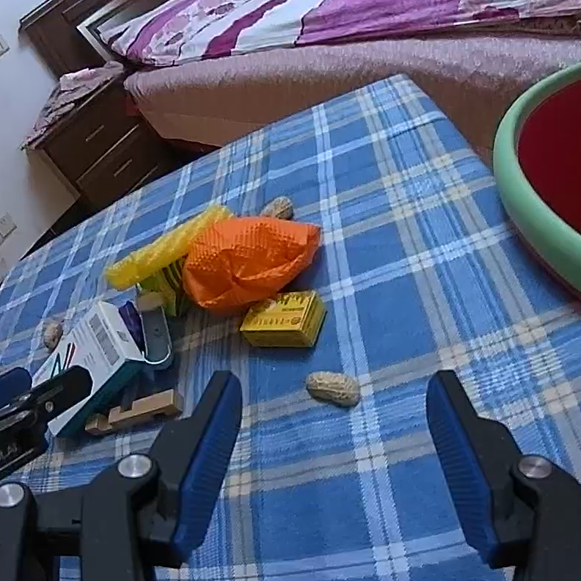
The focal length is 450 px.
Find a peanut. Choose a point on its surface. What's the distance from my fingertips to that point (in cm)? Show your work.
Where the fingertips would meet: pixel (335, 391), depth ≈ 12.9 cm
Peanut: pixel (331, 389), depth ≈ 20.8 cm
Forward = object depth − fingertip depth = 20.8 − 12.9 = 7.9 cm
Right of the fingertips ≈ -0.1 cm
Down from the fingertips ≈ 2.1 cm
Total distance = √(forward² + right² + down²) = √(7.9² + (-0.1)² + 2.1²) = 8.2 cm
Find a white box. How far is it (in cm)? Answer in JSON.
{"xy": [88, 352], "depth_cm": 25.1}
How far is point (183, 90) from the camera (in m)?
1.280
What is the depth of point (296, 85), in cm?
91.8
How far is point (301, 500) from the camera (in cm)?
18.1
